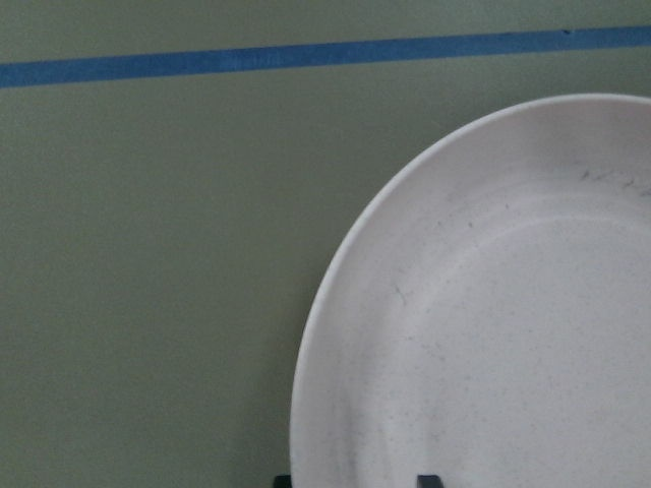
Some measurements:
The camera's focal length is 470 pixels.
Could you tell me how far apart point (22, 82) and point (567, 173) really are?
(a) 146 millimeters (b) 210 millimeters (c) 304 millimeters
(b)
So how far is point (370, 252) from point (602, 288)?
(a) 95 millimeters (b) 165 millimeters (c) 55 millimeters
(a)
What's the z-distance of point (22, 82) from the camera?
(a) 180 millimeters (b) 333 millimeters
(a)
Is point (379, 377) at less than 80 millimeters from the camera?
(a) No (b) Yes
(a)
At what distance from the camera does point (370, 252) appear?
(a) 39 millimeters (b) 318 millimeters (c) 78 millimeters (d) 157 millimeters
(d)
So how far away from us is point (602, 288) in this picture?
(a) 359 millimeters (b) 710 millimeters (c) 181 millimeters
(c)
